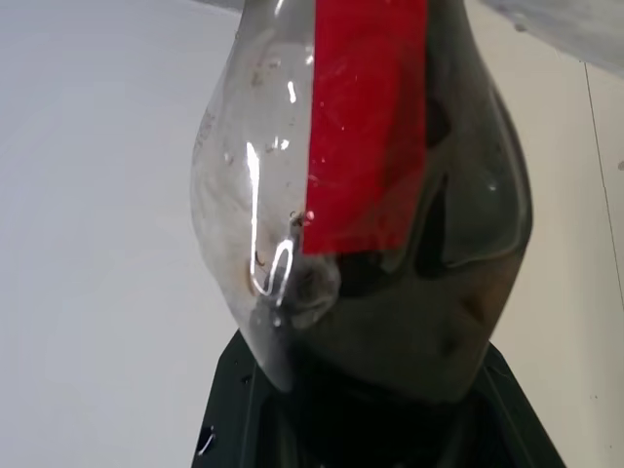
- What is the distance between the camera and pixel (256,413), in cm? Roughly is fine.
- 6 cm.
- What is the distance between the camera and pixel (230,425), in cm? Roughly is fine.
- 6 cm.
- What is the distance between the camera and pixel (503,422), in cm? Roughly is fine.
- 6 cm.
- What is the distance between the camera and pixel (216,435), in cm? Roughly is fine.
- 6 cm.
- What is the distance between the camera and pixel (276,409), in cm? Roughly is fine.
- 6 cm.
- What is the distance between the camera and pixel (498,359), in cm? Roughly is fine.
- 7 cm.
